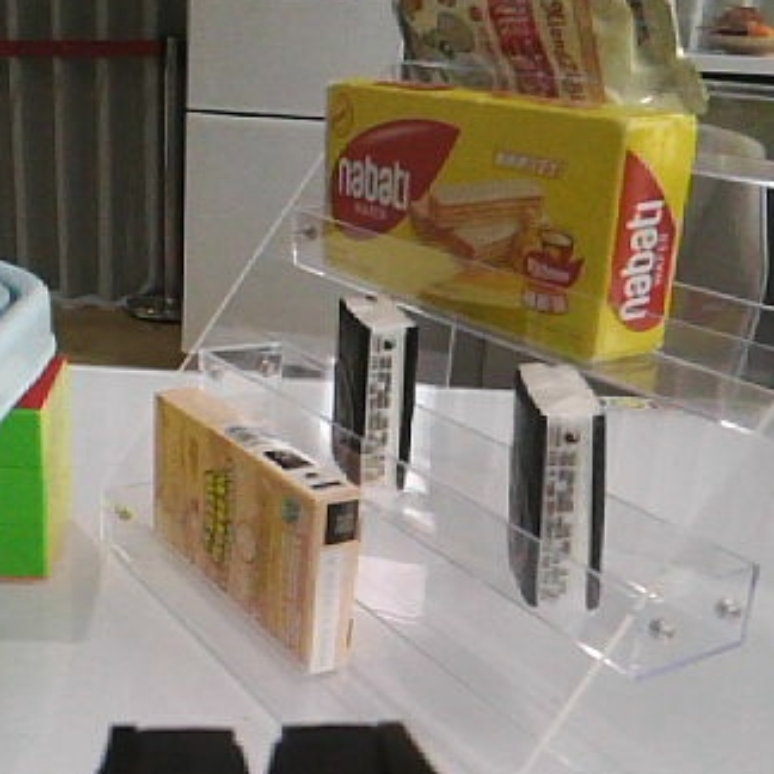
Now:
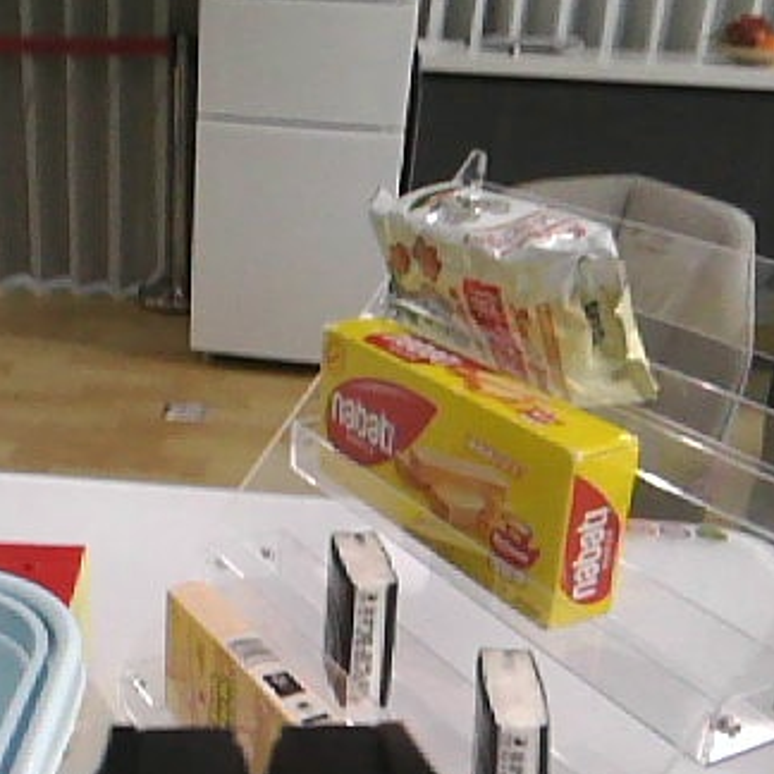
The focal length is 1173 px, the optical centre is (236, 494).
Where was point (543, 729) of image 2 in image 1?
[598, 422]
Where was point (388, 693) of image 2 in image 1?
[407, 465]
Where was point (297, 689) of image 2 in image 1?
[304, 463]
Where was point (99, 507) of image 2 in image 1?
[82, 381]
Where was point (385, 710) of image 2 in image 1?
[402, 493]
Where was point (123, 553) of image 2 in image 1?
[108, 415]
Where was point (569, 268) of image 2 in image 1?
out of view
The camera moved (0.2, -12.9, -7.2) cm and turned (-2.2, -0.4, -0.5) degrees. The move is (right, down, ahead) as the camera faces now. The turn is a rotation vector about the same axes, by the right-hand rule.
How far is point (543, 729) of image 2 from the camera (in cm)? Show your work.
Same point in image 1: (598, 422)
Lens distortion: small
Without the rotation = (598, 422) rotated by (2.2, 0.4, 0.5) degrees = (609, 380)
Shift in y = 380 − 729 = -349 px
Pixels from centre = 380 − 494 = -114 px
Depth = (focal length × move down − pixels from centre × move ahead) / shift = (1173 × (-12.9) − (-114) × (-7.2)) / (-349) = (-15131.7 − 820.8) / (-349) = -15952.5 / (-349) = 45.7 cm
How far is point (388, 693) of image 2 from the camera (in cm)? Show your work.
Same point in image 1: (407, 465)
Lens distortion: small
Without the rotation = (407, 465) rotated by (2.2, 0.4, 0.5) degrees = (416, 421)
Shift in y = 421 − 693 = -272 px
Pixels from centre = 421 − 494 = -73 px
Depth = (focal length × move down − pixels from centre × move ahead) / shift = (1173 × (-12.9) − (-73) × (-7.2)) / (-272) = (-15131.7 − 525.6) / (-272) = -15657.3 / (-272) = 57.6 cm
